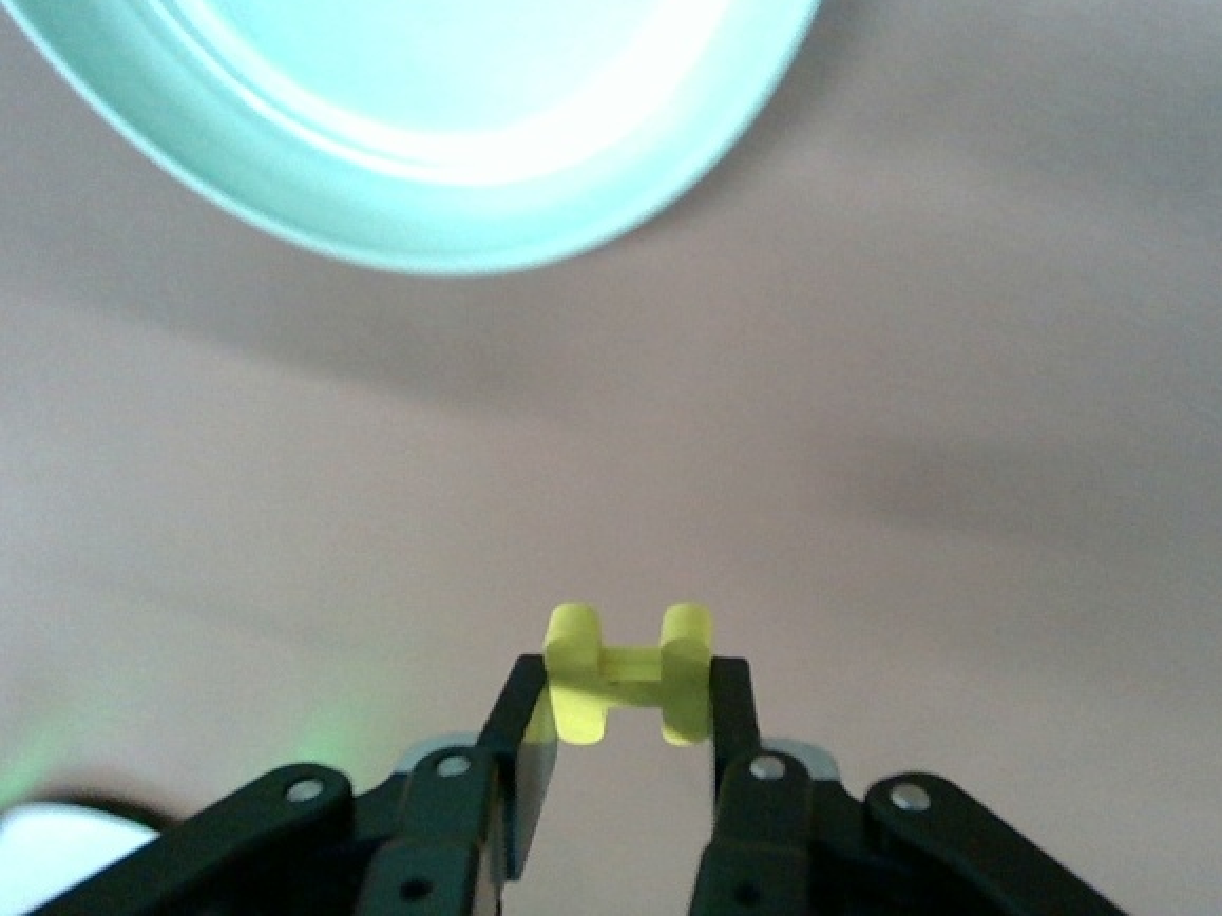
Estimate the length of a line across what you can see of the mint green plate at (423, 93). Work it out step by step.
Physical span ≈ 16.8 cm
Opposite edges: (74, 88), (773, 88)
Span in pixels = 773 - 74 = 699 px
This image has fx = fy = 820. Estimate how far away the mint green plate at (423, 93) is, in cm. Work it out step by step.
Depth = focal length · physical span / span in pixels = 820 · 16.8 / 699 = 19.7 cm
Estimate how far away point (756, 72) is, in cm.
18.0
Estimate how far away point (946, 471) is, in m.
0.26
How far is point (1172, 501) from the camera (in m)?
0.26
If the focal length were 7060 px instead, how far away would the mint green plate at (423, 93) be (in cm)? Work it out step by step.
Depth = focal length · physical span / span in pixels = 7060 · 16.8 / 699 = 169.7 cm
